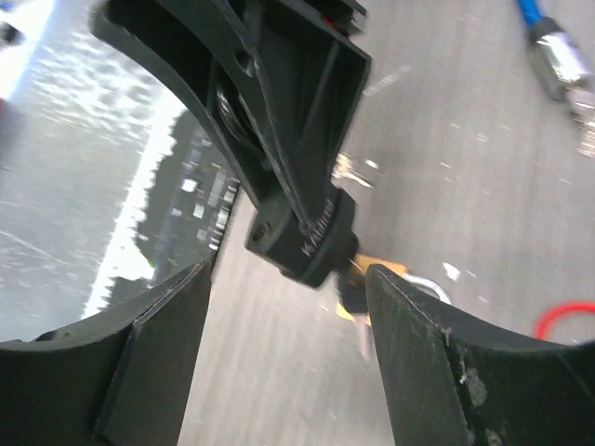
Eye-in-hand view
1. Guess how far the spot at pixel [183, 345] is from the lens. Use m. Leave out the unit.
0.118
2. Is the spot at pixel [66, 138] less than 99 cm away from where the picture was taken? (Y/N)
Y
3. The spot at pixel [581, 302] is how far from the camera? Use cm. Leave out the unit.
22.5
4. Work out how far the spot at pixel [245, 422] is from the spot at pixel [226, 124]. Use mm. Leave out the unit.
228
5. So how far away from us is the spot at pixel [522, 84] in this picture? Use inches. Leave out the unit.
11.0
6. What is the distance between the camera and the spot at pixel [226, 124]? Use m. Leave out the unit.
0.171
